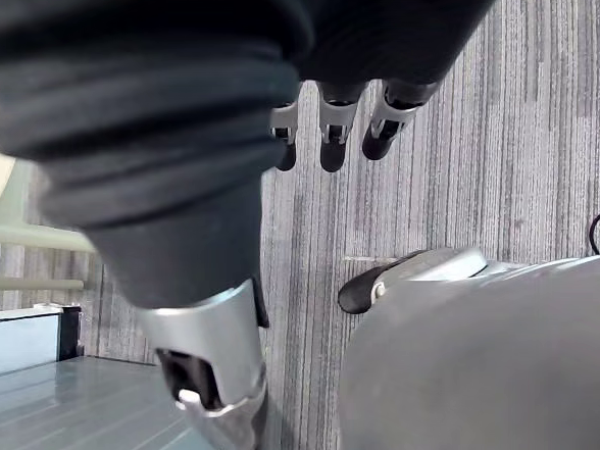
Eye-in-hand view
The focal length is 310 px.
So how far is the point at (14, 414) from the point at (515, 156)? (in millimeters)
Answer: I get 899mm.
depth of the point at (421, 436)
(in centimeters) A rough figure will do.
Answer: It's about 11cm away.
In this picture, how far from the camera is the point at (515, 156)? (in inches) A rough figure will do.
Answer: 21in, roughly.
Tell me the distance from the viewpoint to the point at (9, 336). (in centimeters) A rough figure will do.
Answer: 62cm.
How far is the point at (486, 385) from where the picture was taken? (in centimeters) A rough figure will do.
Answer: The camera is 9cm from the point at (486, 385).
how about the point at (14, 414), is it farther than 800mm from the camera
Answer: Nope.
